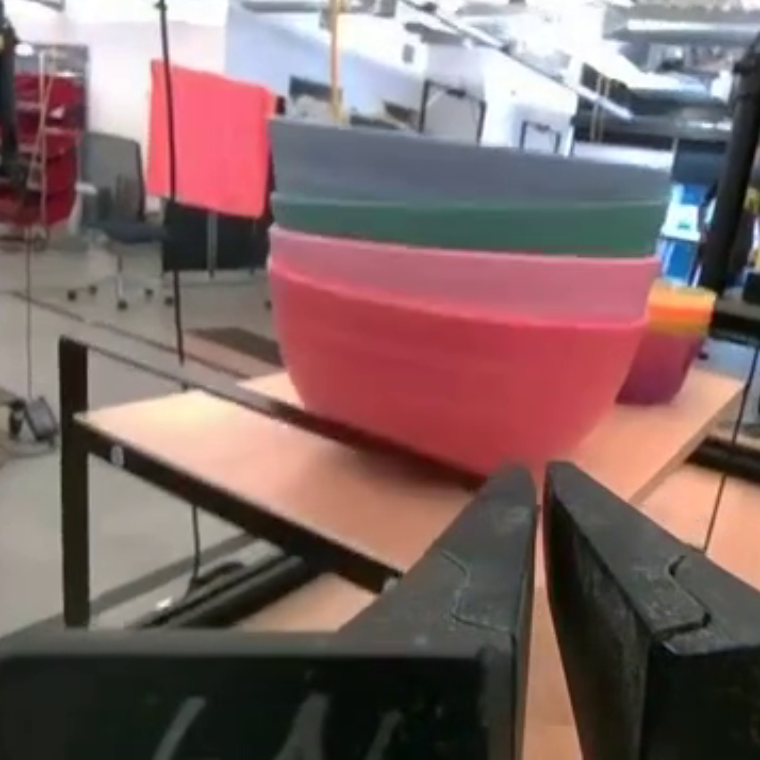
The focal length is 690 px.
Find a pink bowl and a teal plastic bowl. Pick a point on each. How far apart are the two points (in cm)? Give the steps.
Pink bowl: pixel (486, 388), depth ≈ 21.6 cm
Teal plastic bowl: pixel (548, 228), depth ≈ 20.0 cm
Gap across the image ≈ 5.0 cm
Depth gap = 21.6 − 20.0 = 1.6 cm
Distance = √(gap across the image² + depth gap²) = √(5.0² + 1.6²) = 5.2 cm
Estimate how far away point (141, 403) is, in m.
0.290
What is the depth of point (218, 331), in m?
4.137
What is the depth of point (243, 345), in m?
3.919
